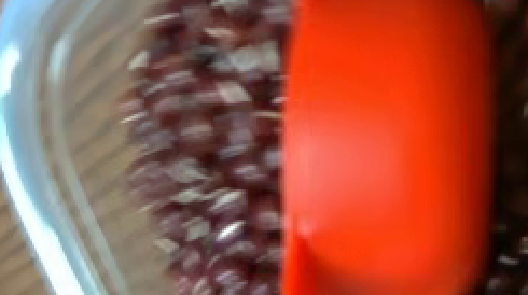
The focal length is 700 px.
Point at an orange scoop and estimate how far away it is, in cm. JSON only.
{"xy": [391, 63], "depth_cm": 10.1}
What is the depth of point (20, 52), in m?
0.130
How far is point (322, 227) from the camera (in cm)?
10.1
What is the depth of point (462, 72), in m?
0.103
